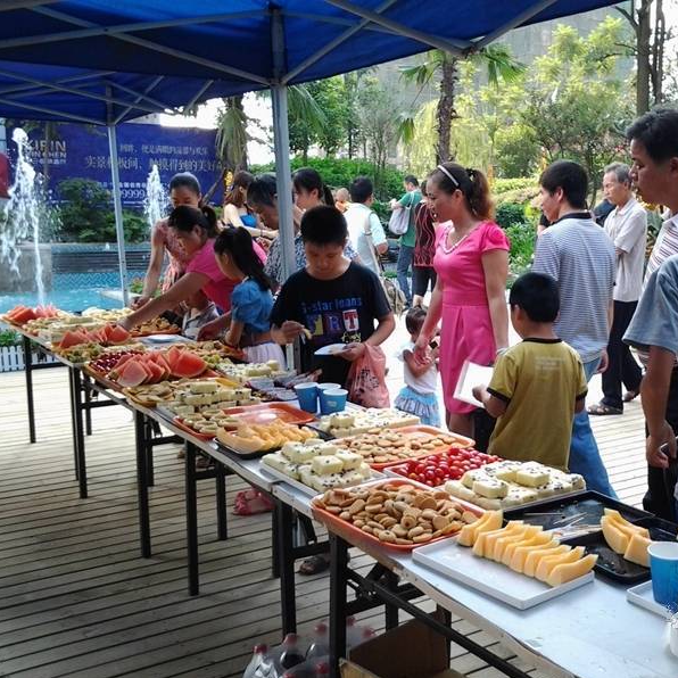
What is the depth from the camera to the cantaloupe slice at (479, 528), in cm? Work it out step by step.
Opposite edges: (457, 542), (502, 513)
Real size parallel to the image plane ≈ 12.3 cm
Size in pixels = √((502 - 457)² + (542 - 513)²) = 54 px
Focal length ≈ 770 px
Distance from the camera = focal length × real size / size in pixels = 770 × 12.3 / 54 = 175.4 cm
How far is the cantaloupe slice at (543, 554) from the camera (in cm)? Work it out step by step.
Opposite edges: (523, 574), (565, 545)
Real size parallel to the image plane ≈ 10.4 cm
Size in pixels = √((565 - 523)² + (574 - 545)²) = 51 px
Distance from the camera = focal length × real size / size in pixels = 770 × 10.4 / 51 = 157.0 cm
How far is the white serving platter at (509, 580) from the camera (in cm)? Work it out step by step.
Opposite edges: (412, 552), (574, 590)
Real size parallel to the image plane ≈ 34.1 cm
Size in pixels = √((574 - 412)² + (590 - 552)²) = 166 px
Distance from the camera = focal length × real size / size in pixels = 770 × 34.1 / 166 = 158.2 cm
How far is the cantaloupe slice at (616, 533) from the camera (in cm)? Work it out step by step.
Opposite edges: (616, 513), (617, 553)
Real size parallel to the image plane ≈ 8.9 cm
Size in pixels = √((617 - 616)² + (553 - 513)²) = 40 px
Distance from the camera = focal length × real size / size in pixels = 770 × 8.9 / 40 = 171.3 cm
